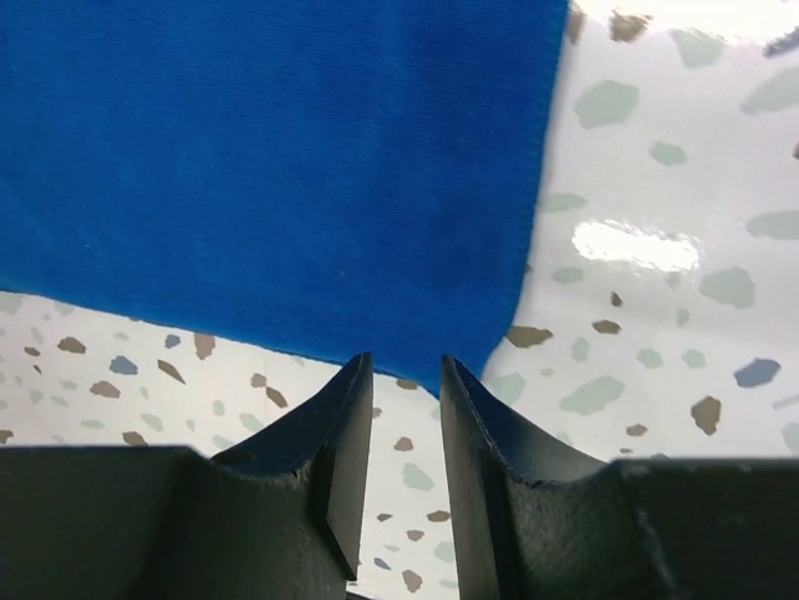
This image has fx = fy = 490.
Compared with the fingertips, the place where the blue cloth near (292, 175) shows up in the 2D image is higher.
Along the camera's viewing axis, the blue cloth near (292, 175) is 7.6 inches out.
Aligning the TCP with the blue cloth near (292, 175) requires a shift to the left.
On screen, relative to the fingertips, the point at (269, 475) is lower.
